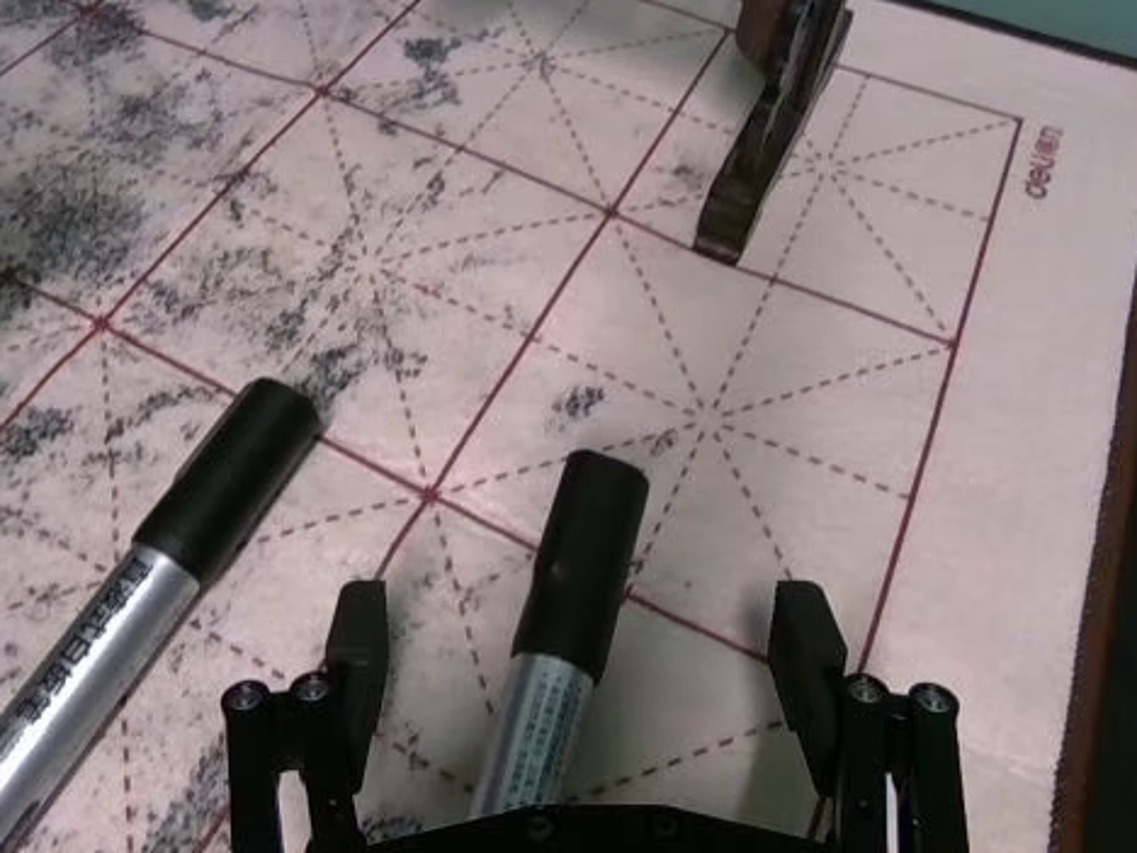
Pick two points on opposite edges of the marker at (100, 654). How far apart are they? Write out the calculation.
True span ≈ 1.6 cm
Edges: (68, 630), (134, 680)
Span in the image = √((134 - 68)² + (680 - 630)²) = 83 px
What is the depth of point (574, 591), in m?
0.186
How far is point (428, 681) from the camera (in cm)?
19.3
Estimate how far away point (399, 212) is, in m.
0.267
